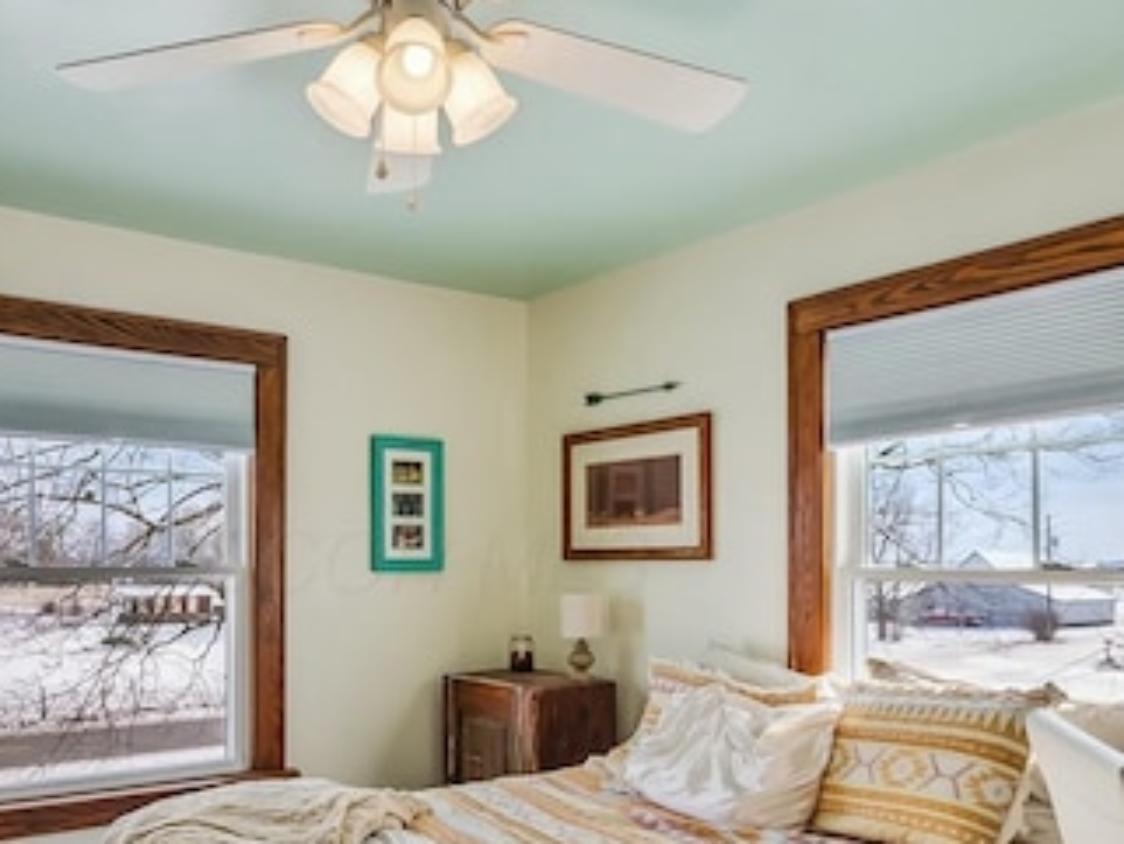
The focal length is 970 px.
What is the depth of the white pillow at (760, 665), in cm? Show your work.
Edge pixels: (705, 648), (814, 688)
True size: about 38.4 cm
Size in the image = sqrt((814 - 705)^2 + (688 - 648)^2) = 116 px
Distance = focal length * true size / size in the image = 970 * 38.4 / 116 = 321.1 cm
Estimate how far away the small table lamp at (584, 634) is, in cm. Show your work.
Edge pixels: (583, 593), (583, 677)
True size: about 33.2 cm
Size in the image = 677 - 593 = 84 px
Distance = focal length * true size / size in the image = 970 * 33.2 / 84 = 383.4 cm
